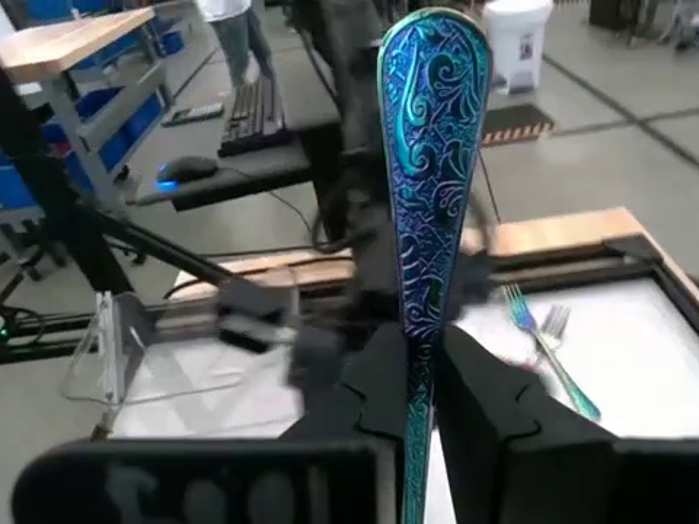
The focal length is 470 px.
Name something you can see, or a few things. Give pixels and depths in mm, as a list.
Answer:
- teal fork (430, 173): 86 mm

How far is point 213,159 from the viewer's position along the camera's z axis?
1000 millimetres

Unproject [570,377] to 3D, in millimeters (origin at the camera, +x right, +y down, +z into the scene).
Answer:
(254, 133, 527)

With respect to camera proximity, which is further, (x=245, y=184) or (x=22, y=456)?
(x=22, y=456)

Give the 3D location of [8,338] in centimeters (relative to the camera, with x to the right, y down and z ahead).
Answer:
(-51.6, 11.6, 73.7)

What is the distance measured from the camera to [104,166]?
7.490 feet

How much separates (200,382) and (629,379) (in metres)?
0.522

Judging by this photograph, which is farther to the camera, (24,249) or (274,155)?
(24,249)

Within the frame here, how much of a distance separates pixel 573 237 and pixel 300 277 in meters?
0.425

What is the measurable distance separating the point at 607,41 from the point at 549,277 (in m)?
4.594

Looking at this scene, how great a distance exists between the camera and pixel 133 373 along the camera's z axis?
0.654m

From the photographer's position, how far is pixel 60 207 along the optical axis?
0.555 m

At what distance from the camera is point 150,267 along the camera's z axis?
0.741m

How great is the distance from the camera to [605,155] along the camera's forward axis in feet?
8.689

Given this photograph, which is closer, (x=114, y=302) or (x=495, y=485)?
(x=495, y=485)

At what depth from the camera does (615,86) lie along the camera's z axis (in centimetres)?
336.2

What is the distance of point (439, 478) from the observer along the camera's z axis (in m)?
0.464

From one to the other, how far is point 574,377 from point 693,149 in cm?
269.8
